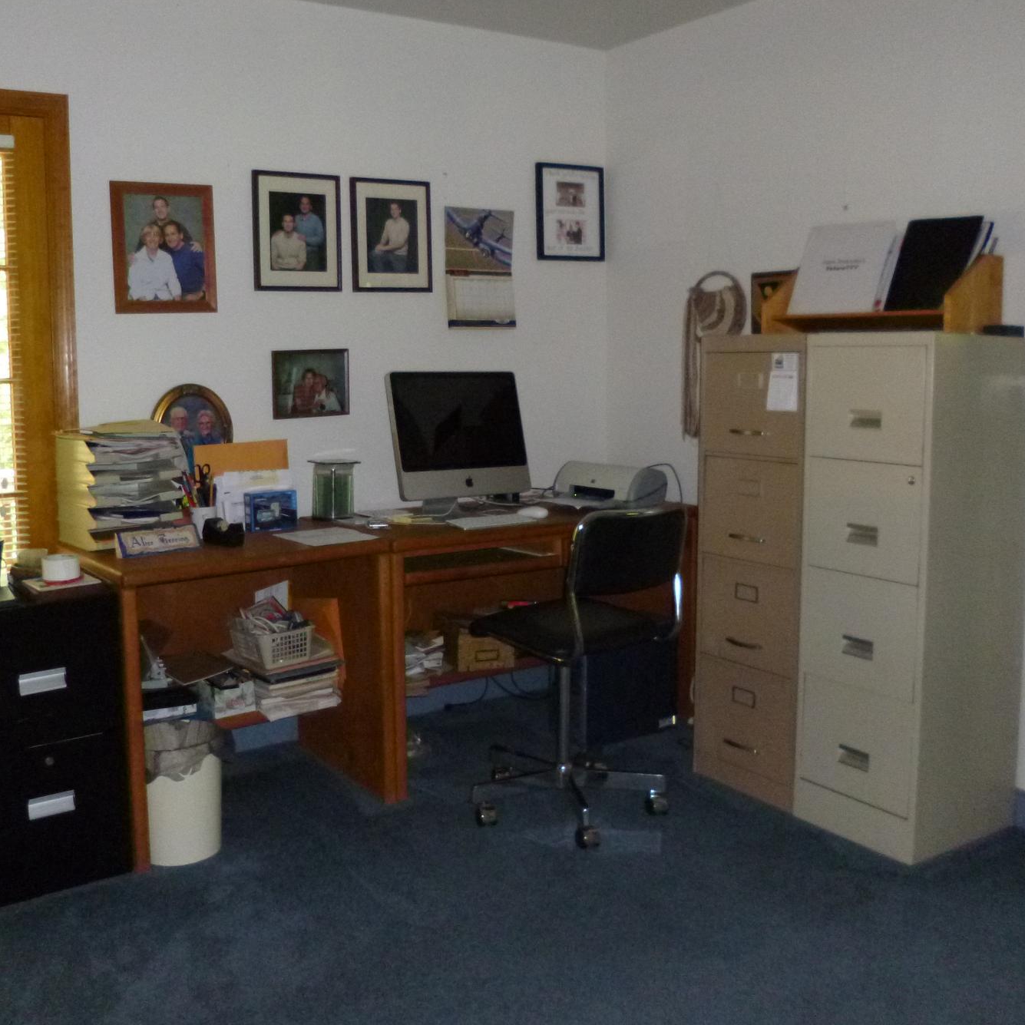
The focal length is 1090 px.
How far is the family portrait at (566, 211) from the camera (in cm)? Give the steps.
Endpoints: (569, 164), (569, 261)
Physical size ≈ 36.5 cm
Apparent size = 261 − 164 = 97 px
Depth = focal length × physical size ÷ apparent size = 1090 × 36.5 ÷ 97 = 410.2 cm
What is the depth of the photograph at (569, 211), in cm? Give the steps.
Endpoints: (569, 164), (569, 260)
Physical size ≈ 36.3 cm
Apparent size = 260 − 164 = 96 px
Depth = focal length × physical size ÷ apparent size = 1090 × 36.3 ÷ 96 = 412.2 cm
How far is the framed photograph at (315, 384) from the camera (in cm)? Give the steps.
Endpoints: (272, 384), (348, 384)
Physical size ≈ 25.1 cm
Apparent size = 348 − 272 = 76 px
Depth = focal length × physical size ÷ apparent size = 1090 × 25.1 ÷ 76 = 360.0 cm
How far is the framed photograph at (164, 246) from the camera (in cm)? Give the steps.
Endpoints: (163, 183), (163, 312)
Physical size ≈ 38.5 cm
Apparent size = 312 − 183 = 129 px
Depth = focal length × physical size ÷ apparent size = 1090 × 38.5 ÷ 129 = 325.3 cm
